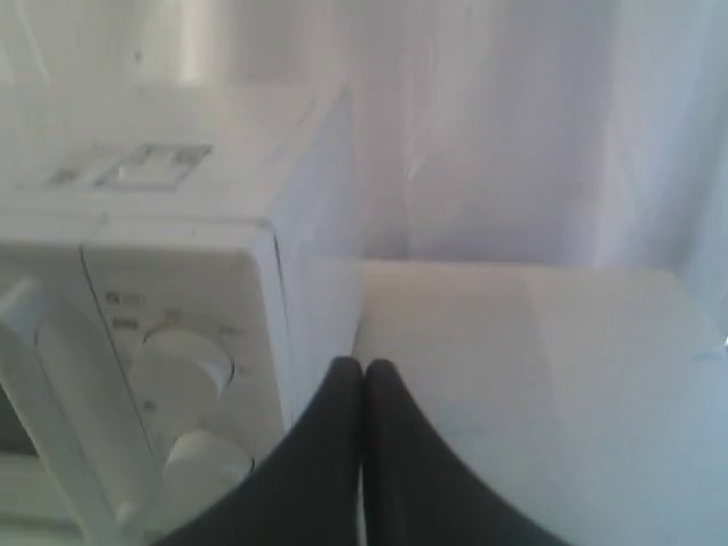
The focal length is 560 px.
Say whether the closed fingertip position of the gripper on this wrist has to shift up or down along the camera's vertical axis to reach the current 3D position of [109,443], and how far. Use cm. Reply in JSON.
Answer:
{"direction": "down", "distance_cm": 7.2}

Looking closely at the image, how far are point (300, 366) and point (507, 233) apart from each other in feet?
1.34

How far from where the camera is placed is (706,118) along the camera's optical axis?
56.1 cm

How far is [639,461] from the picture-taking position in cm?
41.4

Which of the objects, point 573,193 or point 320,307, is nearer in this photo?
point 320,307

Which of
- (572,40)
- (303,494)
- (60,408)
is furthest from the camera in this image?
(572,40)

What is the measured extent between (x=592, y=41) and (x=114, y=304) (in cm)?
49.2

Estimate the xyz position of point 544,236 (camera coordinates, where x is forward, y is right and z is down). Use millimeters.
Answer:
(657, 212, -14)

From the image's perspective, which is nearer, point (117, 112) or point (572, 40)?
point (117, 112)

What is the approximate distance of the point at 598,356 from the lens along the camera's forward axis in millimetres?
510

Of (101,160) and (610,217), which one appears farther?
(610,217)

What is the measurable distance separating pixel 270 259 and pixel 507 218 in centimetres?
44.9

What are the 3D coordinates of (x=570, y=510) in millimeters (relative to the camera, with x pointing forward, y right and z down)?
(384, 141, 178)

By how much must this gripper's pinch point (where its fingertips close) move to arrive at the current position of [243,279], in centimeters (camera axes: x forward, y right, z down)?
(11.8, -5.0, -1.9)

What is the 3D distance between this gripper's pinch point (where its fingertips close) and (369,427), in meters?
0.03

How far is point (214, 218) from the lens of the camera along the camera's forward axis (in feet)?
0.81

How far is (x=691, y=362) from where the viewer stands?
0.50 m

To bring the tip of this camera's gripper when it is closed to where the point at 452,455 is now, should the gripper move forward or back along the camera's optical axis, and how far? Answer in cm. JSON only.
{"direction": "back", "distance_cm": 4.0}

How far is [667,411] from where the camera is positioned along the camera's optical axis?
451mm

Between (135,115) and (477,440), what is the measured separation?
34.6 centimetres

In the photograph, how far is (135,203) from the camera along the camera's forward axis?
0.26 metres

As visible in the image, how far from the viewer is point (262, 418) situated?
0.29 meters

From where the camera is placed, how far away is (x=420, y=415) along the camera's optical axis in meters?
0.09

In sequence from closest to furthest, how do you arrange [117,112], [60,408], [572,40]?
[60,408] → [117,112] → [572,40]

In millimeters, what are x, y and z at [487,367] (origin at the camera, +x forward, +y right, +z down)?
(508, 113, 108)

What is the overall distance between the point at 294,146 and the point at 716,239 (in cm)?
51.1

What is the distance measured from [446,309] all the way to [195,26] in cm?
39.5
